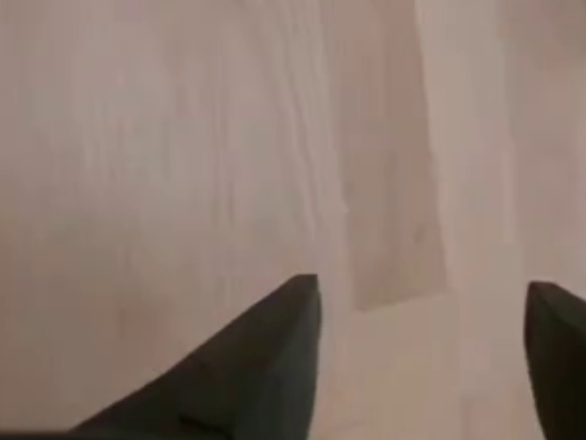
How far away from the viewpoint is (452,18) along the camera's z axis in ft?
0.94

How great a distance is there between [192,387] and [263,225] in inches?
7.33

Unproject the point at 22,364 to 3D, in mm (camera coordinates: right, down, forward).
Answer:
(-88, 47, 225)

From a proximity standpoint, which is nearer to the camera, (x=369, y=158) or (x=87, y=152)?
(x=87, y=152)

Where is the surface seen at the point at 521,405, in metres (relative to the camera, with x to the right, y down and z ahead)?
(0.110, 0.089, 0.300)

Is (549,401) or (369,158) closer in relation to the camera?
(549,401)

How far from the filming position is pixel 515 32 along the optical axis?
302 millimetres

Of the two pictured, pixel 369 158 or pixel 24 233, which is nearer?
pixel 24 233

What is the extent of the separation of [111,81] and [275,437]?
0.19 meters

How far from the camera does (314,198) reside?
26.3 centimetres

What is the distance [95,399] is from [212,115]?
0.11 meters

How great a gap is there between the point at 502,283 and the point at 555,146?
76 mm

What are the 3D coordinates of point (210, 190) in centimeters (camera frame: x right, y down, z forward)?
(-3.0, -1.1, 24.7)

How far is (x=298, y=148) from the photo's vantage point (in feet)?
0.85

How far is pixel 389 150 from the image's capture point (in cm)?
27.5

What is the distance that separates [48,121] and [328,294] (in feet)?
0.40

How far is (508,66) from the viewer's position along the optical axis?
30.0 cm

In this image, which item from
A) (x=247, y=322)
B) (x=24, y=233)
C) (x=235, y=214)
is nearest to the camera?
(x=247, y=322)

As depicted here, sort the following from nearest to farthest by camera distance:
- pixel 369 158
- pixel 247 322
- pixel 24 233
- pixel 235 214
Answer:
pixel 247 322 < pixel 24 233 < pixel 235 214 < pixel 369 158

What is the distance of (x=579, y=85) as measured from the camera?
1.039ft

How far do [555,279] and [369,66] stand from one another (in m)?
0.14

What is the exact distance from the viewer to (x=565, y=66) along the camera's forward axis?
12.33 inches

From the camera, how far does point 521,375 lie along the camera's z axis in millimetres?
301
